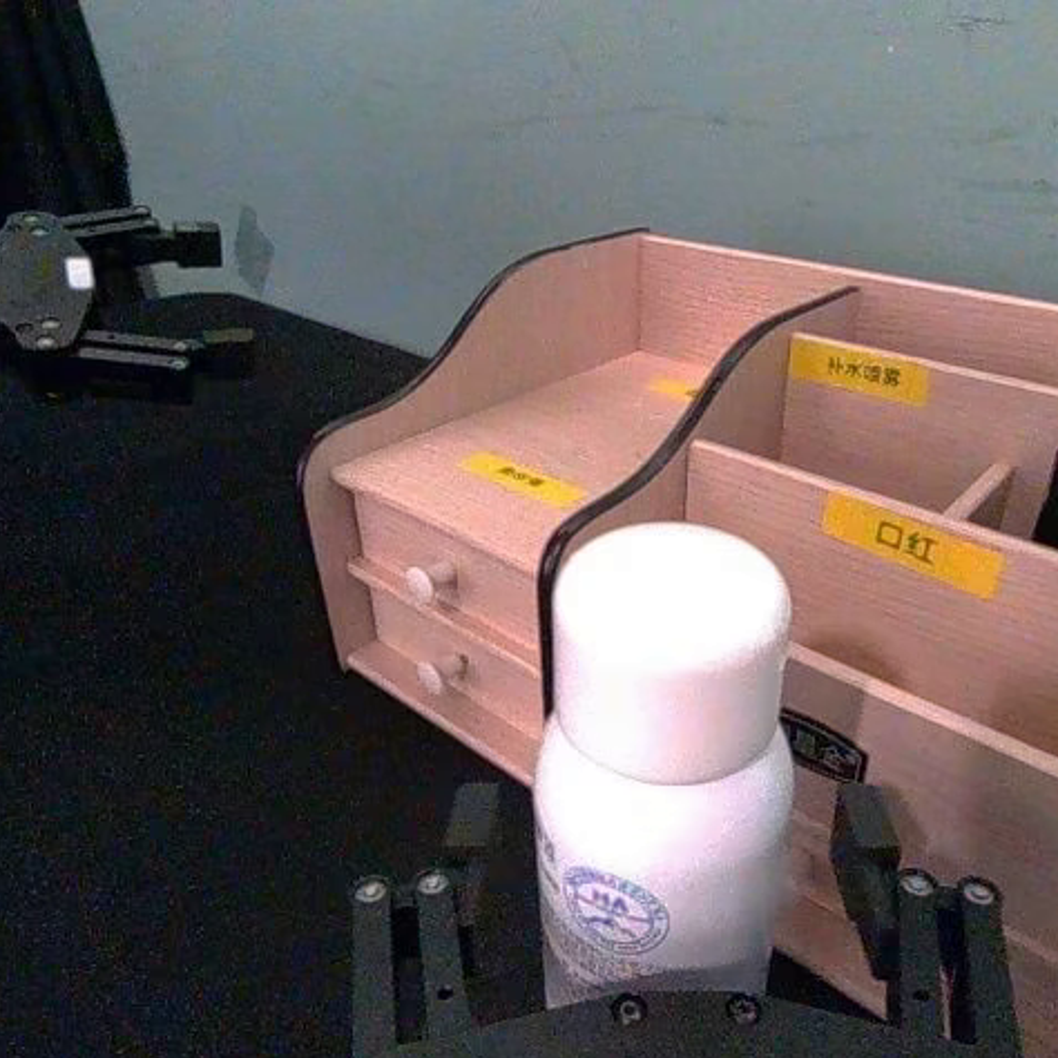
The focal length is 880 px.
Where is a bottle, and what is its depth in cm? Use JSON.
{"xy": [666, 782], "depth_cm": 12.8}
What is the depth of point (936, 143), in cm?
38.0
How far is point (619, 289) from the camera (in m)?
0.392
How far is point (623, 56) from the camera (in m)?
0.462
